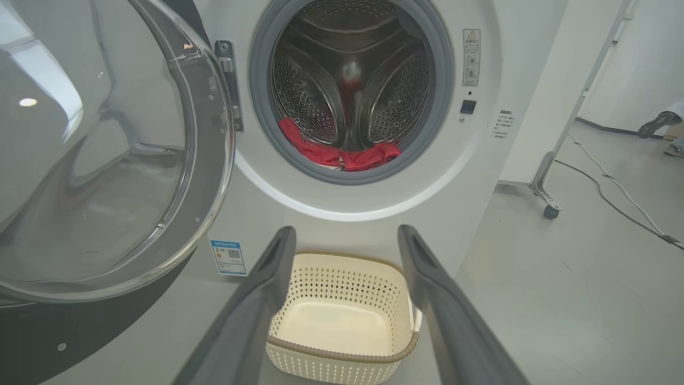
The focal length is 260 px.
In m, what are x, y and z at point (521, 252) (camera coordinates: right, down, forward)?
(0.626, 0.227, 0.908)

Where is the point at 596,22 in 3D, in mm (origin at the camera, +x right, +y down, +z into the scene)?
(766, -500, 740)

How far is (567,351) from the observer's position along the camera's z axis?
60.3cm

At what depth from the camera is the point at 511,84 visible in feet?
1.14

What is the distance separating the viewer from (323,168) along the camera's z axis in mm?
439

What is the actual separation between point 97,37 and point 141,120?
0.07 m

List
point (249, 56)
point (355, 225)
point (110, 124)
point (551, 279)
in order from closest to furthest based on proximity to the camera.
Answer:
point (110, 124) → point (249, 56) → point (355, 225) → point (551, 279)

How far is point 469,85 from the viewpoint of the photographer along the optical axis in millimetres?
360

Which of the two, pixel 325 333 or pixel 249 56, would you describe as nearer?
pixel 249 56

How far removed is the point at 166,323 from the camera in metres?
0.46

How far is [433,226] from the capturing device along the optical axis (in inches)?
18.81

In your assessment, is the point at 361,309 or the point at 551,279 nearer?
the point at 361,309

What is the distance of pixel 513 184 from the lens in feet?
3.58

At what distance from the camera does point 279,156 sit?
425mm

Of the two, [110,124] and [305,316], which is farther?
[305,316]

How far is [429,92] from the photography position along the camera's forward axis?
0.39m

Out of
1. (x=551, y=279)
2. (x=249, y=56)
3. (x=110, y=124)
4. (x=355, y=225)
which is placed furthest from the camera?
(x=551, y=279)

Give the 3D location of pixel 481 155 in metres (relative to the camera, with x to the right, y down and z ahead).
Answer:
(0.213, -0.049, 0.399)

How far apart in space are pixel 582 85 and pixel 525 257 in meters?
0.61

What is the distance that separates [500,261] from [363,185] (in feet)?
2.17

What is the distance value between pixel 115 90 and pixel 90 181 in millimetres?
77

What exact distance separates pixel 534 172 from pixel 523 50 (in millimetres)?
906

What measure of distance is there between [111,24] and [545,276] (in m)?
1.12
